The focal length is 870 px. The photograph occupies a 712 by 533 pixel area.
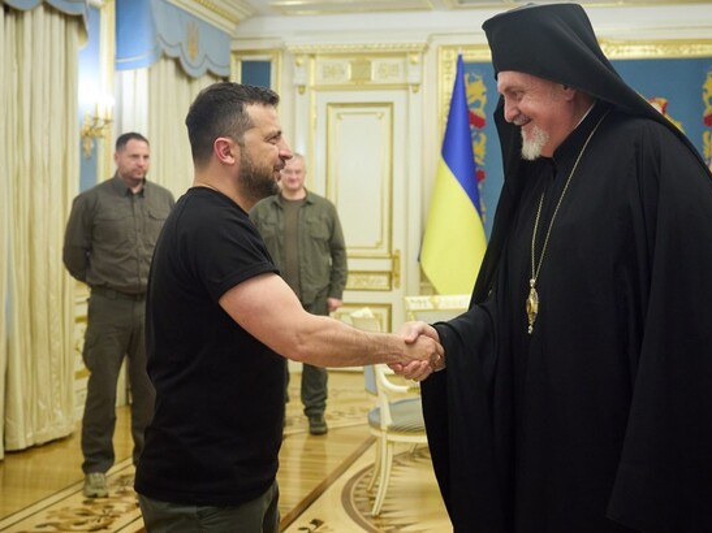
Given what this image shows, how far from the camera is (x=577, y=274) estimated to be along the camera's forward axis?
174 centimetres

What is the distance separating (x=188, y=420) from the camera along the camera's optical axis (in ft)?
6.08

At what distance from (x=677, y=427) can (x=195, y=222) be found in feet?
3.41

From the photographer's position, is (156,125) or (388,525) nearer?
(388,525)

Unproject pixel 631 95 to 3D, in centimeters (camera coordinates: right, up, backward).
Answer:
(58, 36, -179)

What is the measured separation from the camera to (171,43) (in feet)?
22.5

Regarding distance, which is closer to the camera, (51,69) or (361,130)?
(51,69)

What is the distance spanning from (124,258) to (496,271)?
2.62 m

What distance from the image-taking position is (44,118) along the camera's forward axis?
5.30 meters

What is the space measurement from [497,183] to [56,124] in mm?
4016

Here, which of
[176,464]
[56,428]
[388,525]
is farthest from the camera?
[56,428]

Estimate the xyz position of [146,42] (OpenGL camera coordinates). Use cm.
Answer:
(-152, 163, -636)

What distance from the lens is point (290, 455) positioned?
16.4 ft

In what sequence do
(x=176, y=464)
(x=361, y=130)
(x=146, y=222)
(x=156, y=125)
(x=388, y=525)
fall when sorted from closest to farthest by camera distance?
1. (x=176, y=464)
2. (x=388, y=525)
3. (x=146, y=222)
4. (x=156, y=125)
5. (x=361, y=130)

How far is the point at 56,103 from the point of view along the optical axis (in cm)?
539

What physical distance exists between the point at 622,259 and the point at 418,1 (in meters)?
6.37

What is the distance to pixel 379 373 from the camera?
4.09 m

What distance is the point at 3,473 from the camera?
462 cm

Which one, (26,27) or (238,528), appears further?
(26,27)

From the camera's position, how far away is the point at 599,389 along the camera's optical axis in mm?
1702

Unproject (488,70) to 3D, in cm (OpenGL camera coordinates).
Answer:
(121, 179, -789)

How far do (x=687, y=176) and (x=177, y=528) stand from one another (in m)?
1.28

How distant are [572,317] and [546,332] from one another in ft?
0.25
